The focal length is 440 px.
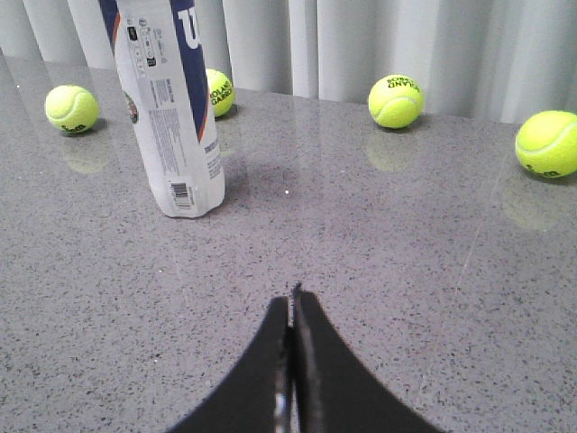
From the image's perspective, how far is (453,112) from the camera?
63.0 centimetres

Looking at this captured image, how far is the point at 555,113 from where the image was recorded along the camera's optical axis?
44.4cm

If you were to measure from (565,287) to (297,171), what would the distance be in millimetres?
281

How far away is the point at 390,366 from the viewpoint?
28.9 cm

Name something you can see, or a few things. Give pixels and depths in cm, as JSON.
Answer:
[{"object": "can", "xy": [171, 108], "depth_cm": 37.1}]

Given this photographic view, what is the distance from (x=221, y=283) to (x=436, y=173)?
10.67 inches

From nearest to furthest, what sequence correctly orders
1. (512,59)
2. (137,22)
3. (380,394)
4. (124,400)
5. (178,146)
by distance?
(380,394) < (124,400) < (137,22) < (178,146) < (512,59)

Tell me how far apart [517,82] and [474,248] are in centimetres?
30.0

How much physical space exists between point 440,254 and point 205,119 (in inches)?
9.27

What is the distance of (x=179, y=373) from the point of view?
0.294 metres

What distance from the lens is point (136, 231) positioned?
430 mm

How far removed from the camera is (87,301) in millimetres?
354

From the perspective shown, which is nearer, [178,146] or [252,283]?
[252,283]

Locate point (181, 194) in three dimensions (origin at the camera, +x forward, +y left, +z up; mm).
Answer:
(422, 99, 11)

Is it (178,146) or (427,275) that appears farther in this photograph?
(178,146)

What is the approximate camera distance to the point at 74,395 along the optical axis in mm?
285

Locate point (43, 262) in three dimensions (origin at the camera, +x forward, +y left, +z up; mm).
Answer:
(400, 216, -50)

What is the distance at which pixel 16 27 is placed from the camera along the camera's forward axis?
3.190 feet
